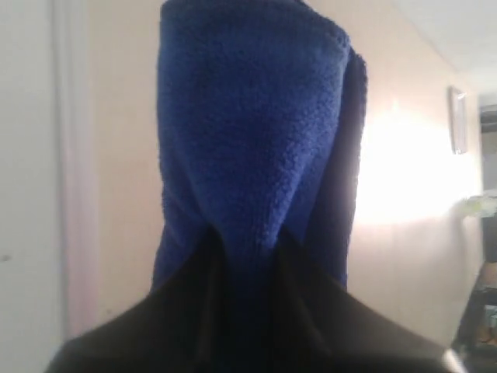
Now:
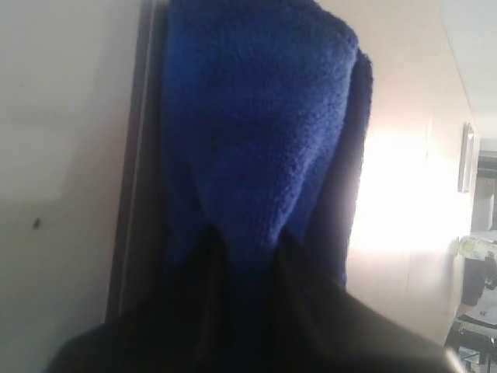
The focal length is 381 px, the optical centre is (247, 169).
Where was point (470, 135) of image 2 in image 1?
[459, 96]
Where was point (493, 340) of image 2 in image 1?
out of view
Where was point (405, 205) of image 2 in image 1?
[378, 180]
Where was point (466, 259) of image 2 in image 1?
[482, 219]
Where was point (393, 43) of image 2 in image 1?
hidden
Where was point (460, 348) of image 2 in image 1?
[487, 307]
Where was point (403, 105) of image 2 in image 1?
hidden
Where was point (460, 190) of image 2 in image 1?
[455, 152]
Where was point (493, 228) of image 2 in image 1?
out of view
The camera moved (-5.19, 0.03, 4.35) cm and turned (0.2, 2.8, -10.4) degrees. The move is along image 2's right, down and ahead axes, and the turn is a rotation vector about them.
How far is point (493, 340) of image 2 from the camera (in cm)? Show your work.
Match in image 1: out of view, so can't triangulate
Depth ≈ 111.9 cm
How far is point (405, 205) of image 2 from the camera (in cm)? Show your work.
Match in image 1: (378, 180)
Lens distortion: small
Without the rotation = (378, 180) rotated by (-0.2, -2.8, 10.4) degrees = (353, 203)
Shift in x = 353 - 405 = -52 px
Pixels from centre = 353 - 247 = 106 px
Depth = (focal length · move right - pixels from centre · move ahead) / shift = (381 · (-5.19) - 106 · 4.35) / (-52) = (-1977.39 - 461.1) / (-52) = -2438.49 / (-52) = 46.9 cm
